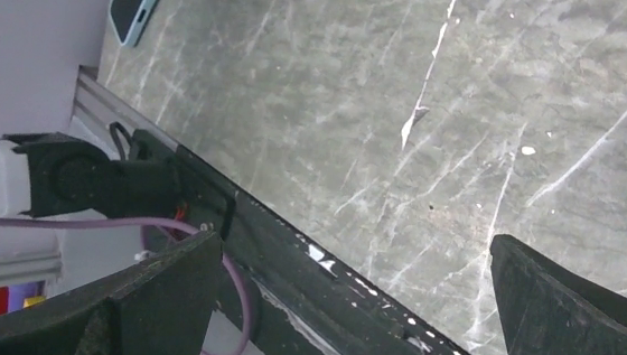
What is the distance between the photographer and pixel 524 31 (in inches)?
10.75

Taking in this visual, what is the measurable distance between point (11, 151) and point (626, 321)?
44.5 centimetres

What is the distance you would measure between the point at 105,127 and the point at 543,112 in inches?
22.29

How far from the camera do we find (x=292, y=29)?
41.5 cm

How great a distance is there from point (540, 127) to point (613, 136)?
4.0 cm

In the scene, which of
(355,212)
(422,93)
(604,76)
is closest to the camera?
(604,76)

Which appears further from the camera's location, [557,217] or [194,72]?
[194,72]

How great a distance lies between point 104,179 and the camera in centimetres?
45.3

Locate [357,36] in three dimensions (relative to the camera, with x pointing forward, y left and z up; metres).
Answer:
(0.364, -0.034, 0.106)

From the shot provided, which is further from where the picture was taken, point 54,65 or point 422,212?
point 54,65

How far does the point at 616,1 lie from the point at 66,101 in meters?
0.70

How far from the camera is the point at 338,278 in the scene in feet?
1.24

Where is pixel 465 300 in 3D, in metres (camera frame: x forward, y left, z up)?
(0.302, -0.098, -0.079)

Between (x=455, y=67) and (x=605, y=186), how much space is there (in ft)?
0.39

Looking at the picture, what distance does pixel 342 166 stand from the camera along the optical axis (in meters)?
0.38

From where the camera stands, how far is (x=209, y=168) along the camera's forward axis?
50.3cm

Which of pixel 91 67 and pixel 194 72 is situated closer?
pixel 194 72

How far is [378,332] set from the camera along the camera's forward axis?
13.79 inches

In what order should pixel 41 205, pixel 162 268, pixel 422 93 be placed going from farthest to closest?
pixel 41 205, pixel 422 93, pixel 162 268

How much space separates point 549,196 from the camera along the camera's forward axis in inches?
10.37

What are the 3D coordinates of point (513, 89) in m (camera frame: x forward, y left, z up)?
(0.279, -0.120, 0.053)

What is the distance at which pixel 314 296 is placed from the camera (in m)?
0.40

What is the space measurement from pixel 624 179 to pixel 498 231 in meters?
0.08
